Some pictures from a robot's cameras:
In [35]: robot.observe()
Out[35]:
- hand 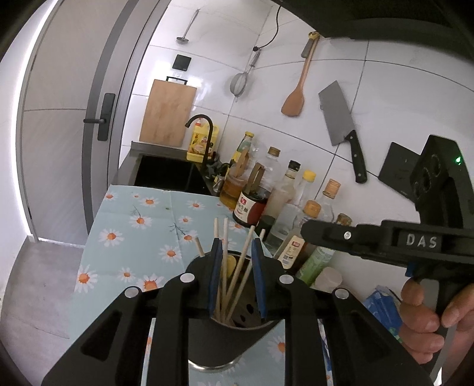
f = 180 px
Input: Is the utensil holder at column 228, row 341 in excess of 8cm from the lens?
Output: yes
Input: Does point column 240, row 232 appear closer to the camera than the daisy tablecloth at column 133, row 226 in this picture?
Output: no
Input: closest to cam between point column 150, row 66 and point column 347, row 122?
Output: point column 347, row 122
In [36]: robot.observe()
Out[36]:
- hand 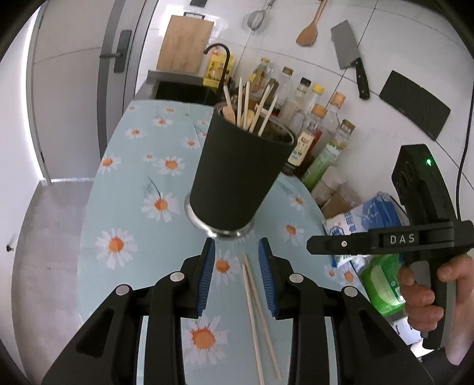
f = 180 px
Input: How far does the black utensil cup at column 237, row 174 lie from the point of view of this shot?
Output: 20cm
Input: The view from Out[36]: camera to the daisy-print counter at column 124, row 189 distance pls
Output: 26cm
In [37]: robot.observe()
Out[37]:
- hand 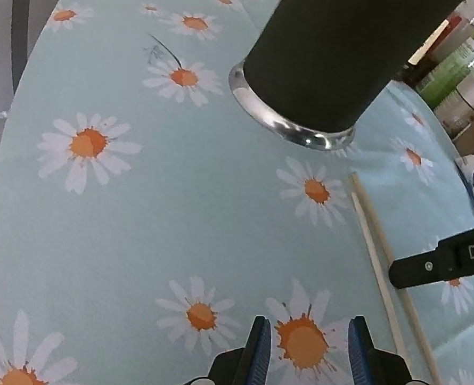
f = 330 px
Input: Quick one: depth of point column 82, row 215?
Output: 15cm
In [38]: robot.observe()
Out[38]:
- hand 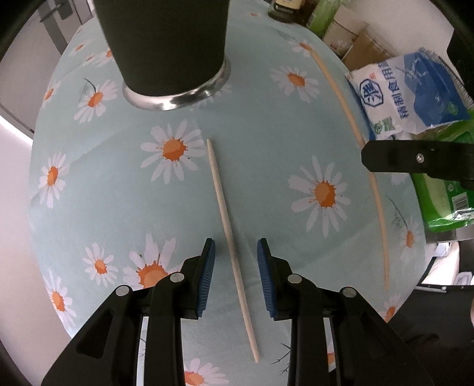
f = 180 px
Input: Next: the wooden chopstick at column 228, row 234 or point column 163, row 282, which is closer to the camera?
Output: point column 163, row 282
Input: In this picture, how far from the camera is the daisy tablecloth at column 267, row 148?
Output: 15cm
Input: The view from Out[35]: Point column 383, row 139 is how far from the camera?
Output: 29cm
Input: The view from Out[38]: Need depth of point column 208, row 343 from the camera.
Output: 11cm
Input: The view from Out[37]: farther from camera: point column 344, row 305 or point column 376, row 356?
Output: point column 344, row 305
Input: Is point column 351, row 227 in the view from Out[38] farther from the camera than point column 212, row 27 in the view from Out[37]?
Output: no
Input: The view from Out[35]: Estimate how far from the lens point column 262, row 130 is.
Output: 70cm
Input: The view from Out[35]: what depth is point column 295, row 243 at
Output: 37cm
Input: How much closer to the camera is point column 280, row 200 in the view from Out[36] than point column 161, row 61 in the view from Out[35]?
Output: 34cm
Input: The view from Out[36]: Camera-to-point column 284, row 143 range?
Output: 18cm
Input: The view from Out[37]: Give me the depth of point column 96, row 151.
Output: 18cm
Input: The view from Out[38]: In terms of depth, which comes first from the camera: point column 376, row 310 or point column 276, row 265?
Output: point column 276, row 265
